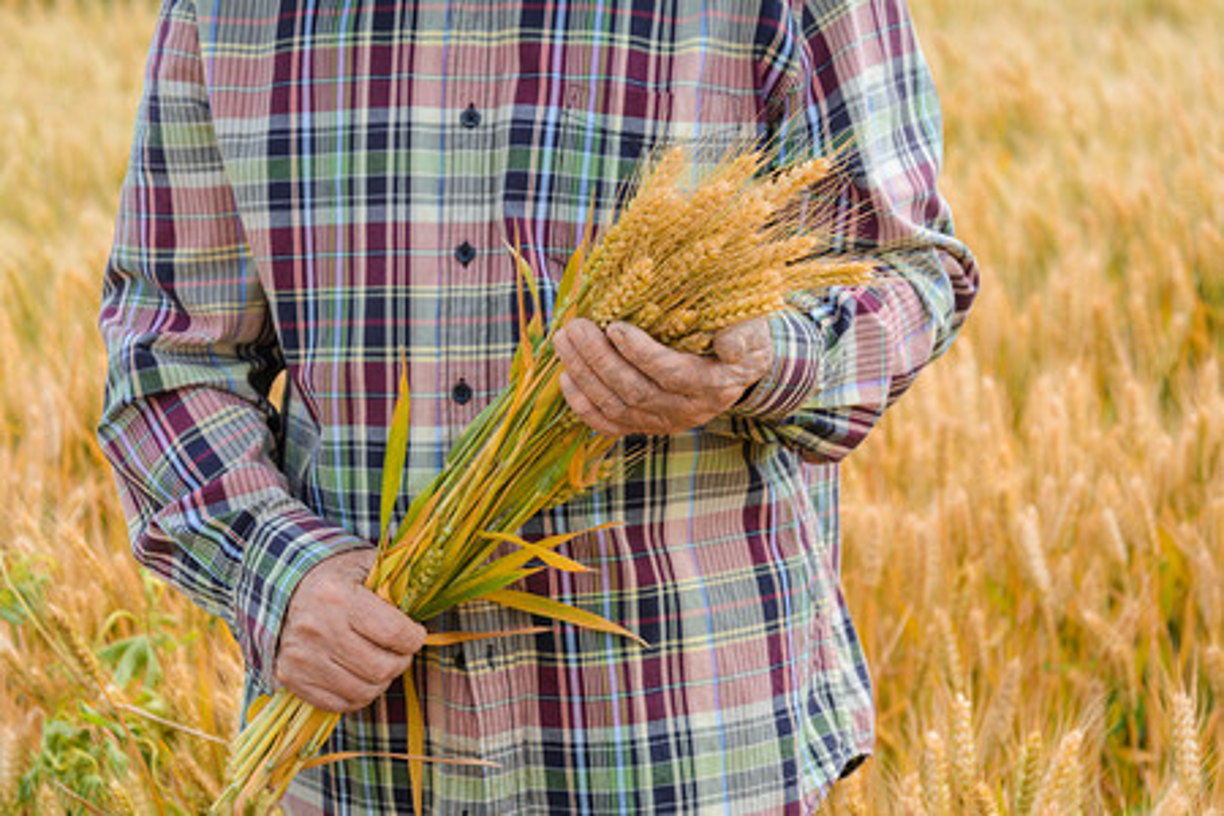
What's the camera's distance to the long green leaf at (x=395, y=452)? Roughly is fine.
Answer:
135 cm.
